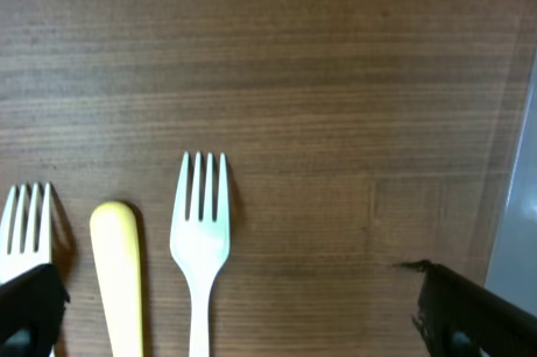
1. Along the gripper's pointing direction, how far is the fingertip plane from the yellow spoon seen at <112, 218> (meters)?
0.076 meters ahead.
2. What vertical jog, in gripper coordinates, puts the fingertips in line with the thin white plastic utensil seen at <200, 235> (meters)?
In the end effector's frame, the vertical correction needed to align with the thin white plastic utensil seen at <200, 235> is 0.044 meters down.
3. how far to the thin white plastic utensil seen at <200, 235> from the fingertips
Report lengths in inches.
Around 3.5 inches to the thin white plastic utensil seen at <200, 235>.
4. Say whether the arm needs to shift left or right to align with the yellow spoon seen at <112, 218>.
It's left for the yellow spoon seen at <112, 218>.
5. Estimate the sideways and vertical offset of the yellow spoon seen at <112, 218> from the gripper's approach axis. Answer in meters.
In gripper coordinates, pointing the fingers straight at the yellow spoon seen at <112, 218> calls for a shift of 0.062 meters left and 0.036 meters down.
